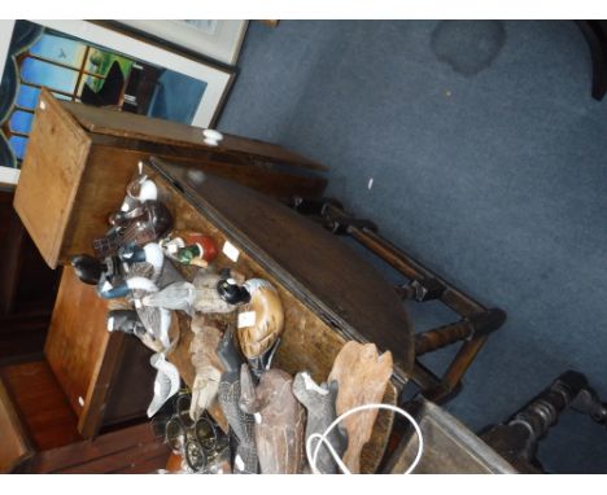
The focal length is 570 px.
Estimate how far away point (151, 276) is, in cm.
125.8
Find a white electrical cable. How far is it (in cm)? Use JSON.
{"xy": [343, 417], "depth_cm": 96.0}
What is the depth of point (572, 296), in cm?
160.3
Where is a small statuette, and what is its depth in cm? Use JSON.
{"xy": [234, 407], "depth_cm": 111.0}
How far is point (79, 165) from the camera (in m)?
1.408
